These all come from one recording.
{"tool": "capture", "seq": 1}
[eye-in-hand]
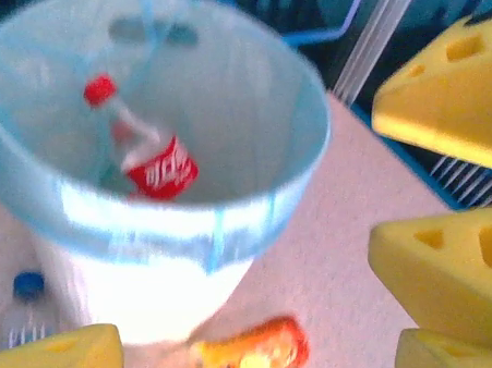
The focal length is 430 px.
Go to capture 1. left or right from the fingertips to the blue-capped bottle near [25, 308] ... left
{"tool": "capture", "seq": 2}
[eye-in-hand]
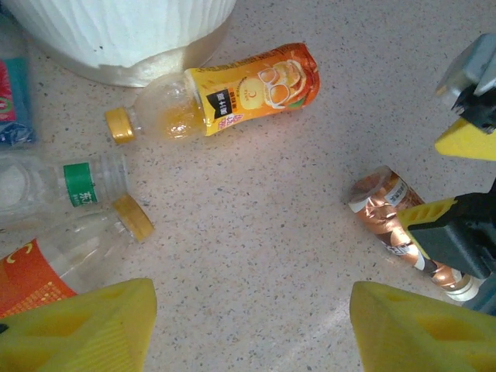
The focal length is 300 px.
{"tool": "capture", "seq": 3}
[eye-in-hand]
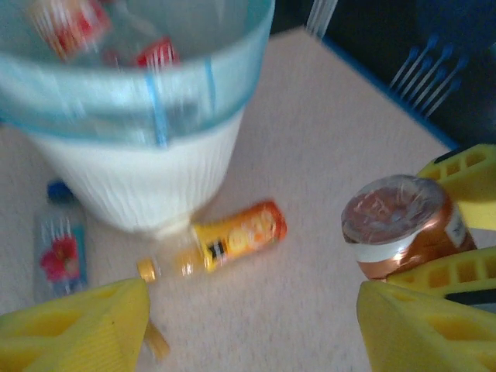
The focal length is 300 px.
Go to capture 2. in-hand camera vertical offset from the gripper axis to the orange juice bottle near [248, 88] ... up by 2.7 centimeters
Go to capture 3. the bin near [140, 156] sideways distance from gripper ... left by 8.9 centimeters
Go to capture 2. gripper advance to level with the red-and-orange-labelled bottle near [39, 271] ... 8.6 centimeters
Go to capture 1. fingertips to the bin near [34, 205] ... 21.4 centimeters
